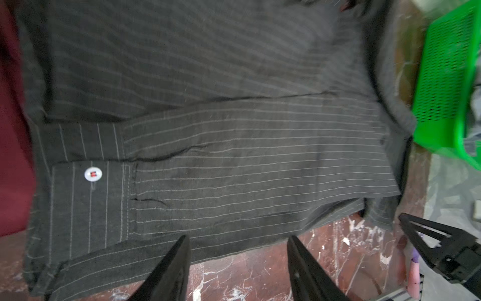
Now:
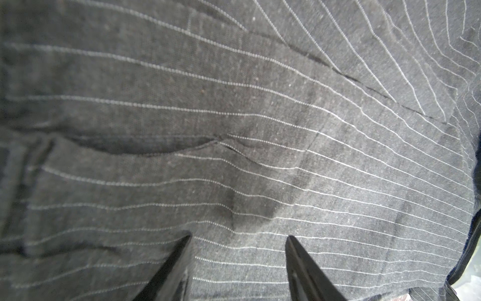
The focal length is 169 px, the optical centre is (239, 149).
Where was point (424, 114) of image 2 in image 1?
[299, 92]
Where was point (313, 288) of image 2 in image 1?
on the gripper
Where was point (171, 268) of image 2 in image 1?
on the gripper
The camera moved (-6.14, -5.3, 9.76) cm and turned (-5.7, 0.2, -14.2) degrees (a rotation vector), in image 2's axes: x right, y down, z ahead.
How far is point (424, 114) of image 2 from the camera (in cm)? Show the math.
In image 1: (299, 92)
Lens distortion: small
Without the rotation = (299, 92) rotated by (5.7, -0.2, 14.2) degrees = (315, 90)
Disparity in x = 315 − 424 = -109 px
Pixels from centre = 315 − 239 = 76 px
Depth = (focal length × move right − pixels from centre × move ahead) / disparity = (169 × (-6.14) − 76 × 9.76) / (-109) = (-1037.66 − 741.76) / (-109) = -1779.42 / (-109) = 16.3 cm
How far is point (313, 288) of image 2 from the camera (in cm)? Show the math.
In image 1: it moves with the camera, so can't triangulate
Depth ≈ 6.0 cm
